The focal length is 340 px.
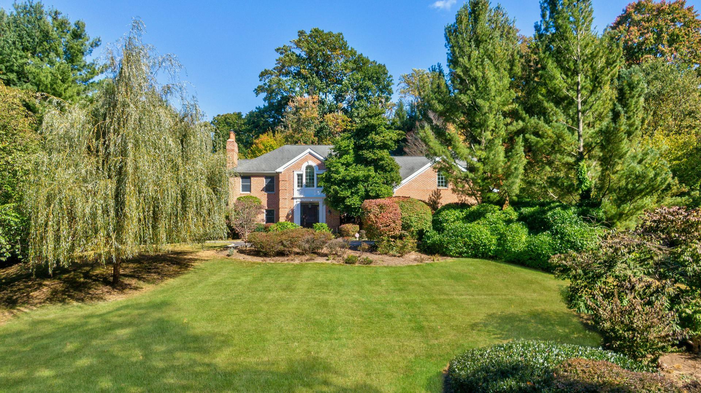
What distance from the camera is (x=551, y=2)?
15938 millimetres

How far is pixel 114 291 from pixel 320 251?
346 inches

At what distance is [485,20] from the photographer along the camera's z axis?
1827 cm

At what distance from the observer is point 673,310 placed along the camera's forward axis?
20.2ft

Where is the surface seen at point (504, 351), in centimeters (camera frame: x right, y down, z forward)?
(258, 262, 575)

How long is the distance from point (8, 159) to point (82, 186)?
9.58 feet

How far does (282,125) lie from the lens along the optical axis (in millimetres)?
44375

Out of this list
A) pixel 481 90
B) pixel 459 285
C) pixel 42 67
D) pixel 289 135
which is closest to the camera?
pixel 459 285

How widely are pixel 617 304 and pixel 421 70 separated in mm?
43350

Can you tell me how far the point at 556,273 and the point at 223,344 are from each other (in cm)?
742

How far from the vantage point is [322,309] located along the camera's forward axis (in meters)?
9.70

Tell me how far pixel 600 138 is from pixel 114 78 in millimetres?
18960

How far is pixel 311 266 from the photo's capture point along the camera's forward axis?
15000 millimetres

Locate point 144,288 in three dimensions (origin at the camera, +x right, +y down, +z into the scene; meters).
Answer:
(-7.38, 3.29, 12.22)

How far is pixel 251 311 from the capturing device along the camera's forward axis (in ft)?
31.5

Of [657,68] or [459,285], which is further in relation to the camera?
[657,68]

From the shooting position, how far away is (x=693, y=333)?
6238mm

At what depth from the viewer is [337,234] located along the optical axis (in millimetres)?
21109

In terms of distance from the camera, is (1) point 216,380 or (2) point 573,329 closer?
(1) point 216,380

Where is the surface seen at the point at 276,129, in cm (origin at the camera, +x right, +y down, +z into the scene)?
(-953, -864, 4384)

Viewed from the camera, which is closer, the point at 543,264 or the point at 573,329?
the point at 573,329

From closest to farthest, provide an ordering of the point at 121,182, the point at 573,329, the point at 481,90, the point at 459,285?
1. the point at 573,329
2. the point at 121,182
3. the point at 459,285
4. the point at 481,90

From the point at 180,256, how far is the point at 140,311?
26.2 ft
